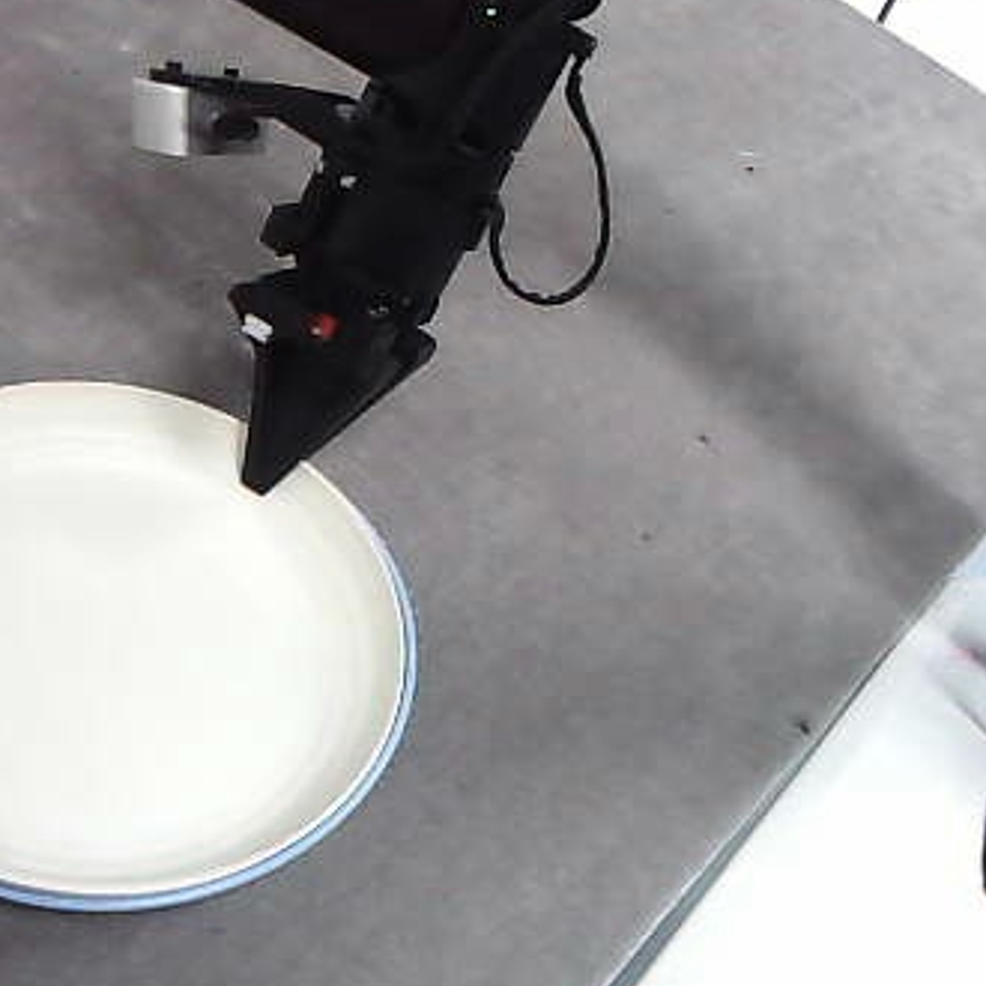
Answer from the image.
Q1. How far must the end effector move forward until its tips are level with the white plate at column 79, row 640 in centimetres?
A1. 32.5

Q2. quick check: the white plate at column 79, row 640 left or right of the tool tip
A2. left

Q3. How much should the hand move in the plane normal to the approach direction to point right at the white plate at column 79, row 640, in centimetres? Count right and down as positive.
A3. [-14.5, 14.0]

